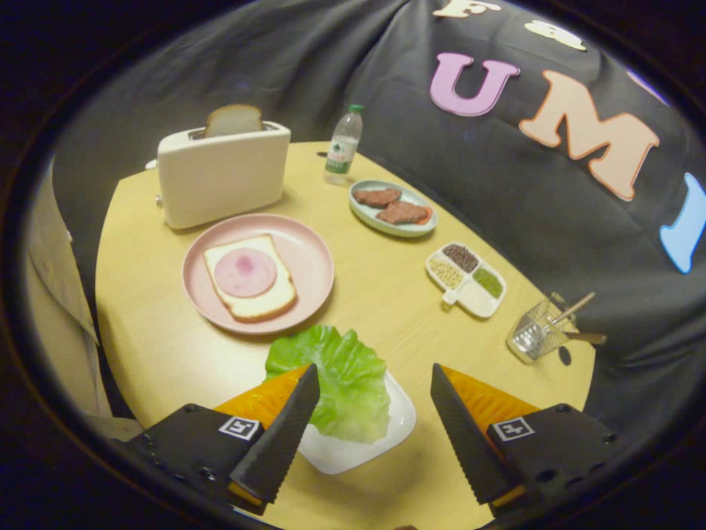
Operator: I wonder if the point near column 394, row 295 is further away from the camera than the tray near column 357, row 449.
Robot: yes
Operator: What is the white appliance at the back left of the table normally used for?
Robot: Toasting bread
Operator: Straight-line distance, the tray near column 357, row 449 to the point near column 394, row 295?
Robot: approximately 25.3 centimeters
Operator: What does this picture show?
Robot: A robot gripper reaches over a yellow wooden table set with sandwich ingredients, including bread with a round slice of ham, lettuce and meat patties, along with a toaster and a bottle.
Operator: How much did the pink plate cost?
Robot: Can't tell from the photo
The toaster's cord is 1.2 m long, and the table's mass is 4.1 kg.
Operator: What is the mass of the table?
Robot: 4.1 kg
